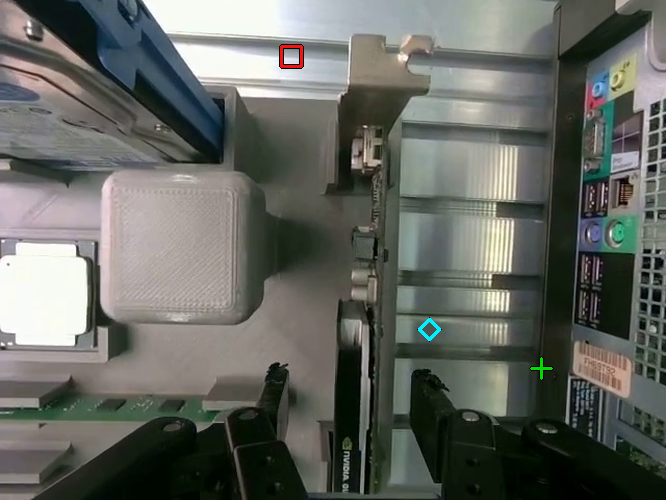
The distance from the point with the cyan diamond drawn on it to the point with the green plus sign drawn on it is 2.4 in.
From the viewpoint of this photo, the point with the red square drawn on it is 8.6 in away.
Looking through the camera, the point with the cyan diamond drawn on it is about 8.9 in away.
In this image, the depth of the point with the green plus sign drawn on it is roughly 8.4 in.
